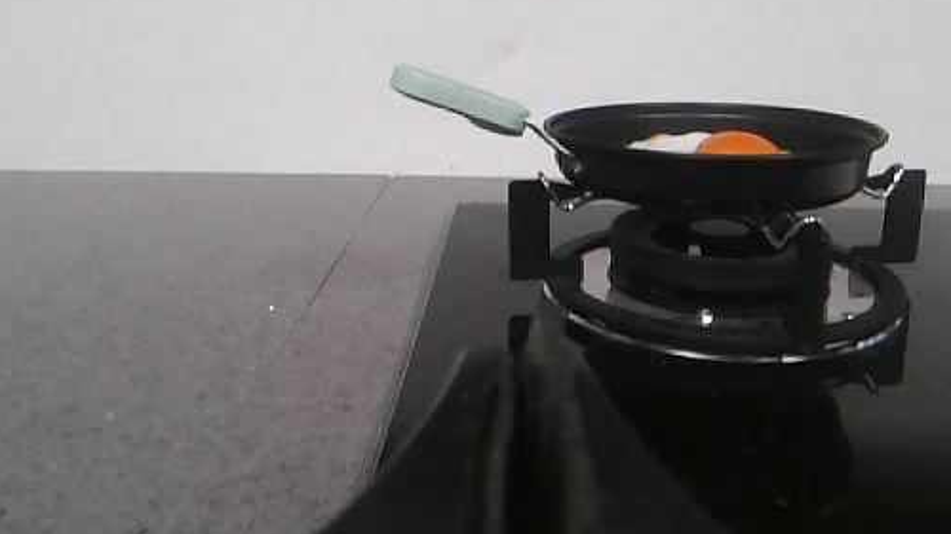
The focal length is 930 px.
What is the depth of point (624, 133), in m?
0.514
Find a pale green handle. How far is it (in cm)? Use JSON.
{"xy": [497, 113], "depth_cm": 41.1}
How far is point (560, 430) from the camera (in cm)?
9.7
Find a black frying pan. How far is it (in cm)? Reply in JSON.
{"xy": [822, 168], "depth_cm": 38.7}
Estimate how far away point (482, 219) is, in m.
0.616
